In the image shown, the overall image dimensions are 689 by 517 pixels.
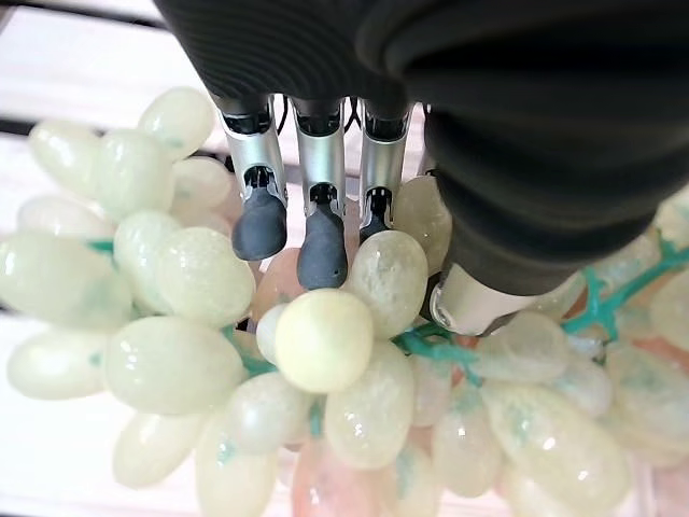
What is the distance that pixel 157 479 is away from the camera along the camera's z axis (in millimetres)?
94

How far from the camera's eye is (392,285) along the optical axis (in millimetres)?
84

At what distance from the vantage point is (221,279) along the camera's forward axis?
0.096 m

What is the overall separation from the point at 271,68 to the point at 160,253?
6.2 centimetres

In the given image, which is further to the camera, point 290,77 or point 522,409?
point 522,409

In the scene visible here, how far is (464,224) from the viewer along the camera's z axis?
0.062 meters

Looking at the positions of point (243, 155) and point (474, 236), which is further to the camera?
point (243, 155)

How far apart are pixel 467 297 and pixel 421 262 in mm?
17

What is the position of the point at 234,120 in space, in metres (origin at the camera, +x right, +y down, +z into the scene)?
(-0.031, -0.041, 0.089)

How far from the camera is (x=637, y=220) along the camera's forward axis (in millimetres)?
51

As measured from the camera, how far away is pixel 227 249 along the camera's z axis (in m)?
0.099

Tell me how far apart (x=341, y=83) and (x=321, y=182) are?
43 millimetres

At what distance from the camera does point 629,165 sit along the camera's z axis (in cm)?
4.3

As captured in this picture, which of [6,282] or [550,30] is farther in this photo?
[6,282]

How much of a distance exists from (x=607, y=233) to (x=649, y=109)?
2.1cm

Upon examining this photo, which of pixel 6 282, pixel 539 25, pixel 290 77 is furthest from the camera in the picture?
pixel 6 282

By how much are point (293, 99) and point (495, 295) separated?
0.063m

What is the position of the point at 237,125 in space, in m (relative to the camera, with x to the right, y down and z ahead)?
(-0.031, -0.041, 0.090)

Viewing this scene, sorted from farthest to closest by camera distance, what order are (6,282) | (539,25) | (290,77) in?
1. (6,282)
2. (290,77)
3. (539,25)

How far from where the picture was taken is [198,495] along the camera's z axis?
9.2 centimetres

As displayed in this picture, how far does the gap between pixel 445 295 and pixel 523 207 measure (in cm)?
3.7

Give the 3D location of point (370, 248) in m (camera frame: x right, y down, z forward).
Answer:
(0.005, -0.008, 0.089)

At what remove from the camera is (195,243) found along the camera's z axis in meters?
0.095
